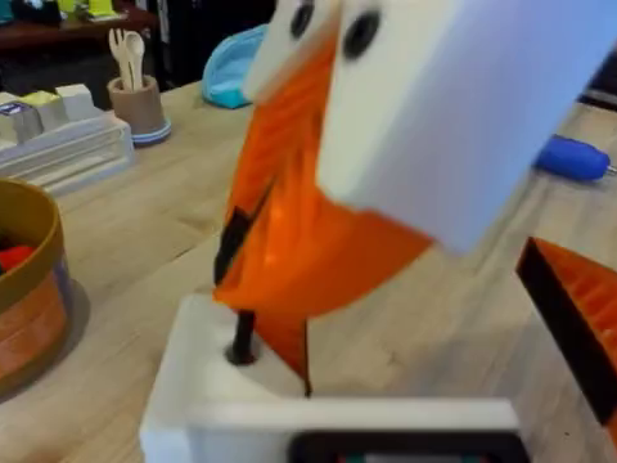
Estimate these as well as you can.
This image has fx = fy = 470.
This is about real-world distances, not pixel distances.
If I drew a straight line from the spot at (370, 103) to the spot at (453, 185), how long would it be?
around 23 mm
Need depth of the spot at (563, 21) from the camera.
around 83 mm
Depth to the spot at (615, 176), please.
around 624 mm
